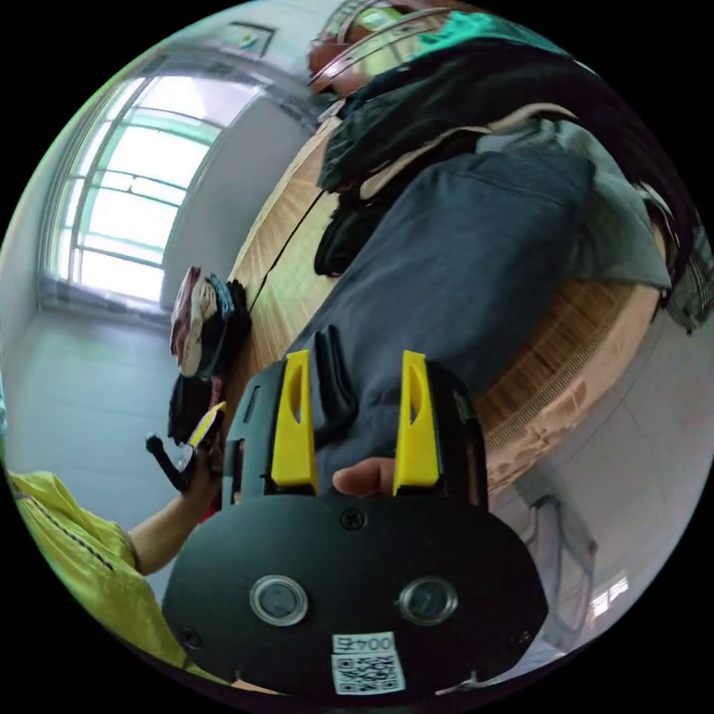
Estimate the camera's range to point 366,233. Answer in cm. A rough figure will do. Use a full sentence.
Point 366,233 lies at roughly 32 centimetres from the camera.
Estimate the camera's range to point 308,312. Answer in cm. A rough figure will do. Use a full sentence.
Point 308,312 lies at roughly 45 centimetres from the camera.
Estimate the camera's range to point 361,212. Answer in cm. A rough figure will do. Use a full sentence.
Point 361,212 lies at roughly 33 centimetres from the camera.
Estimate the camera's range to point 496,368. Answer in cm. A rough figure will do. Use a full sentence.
Point 496,368 lies at roughly 17 centimetres from the camera.
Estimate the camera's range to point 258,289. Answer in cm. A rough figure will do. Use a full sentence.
Point 258,289 lies at roughly 72 centimetres from the camera.
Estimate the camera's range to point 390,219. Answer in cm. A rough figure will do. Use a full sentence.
Point 390,219 lies at roughly 25 centimetres from the camera.
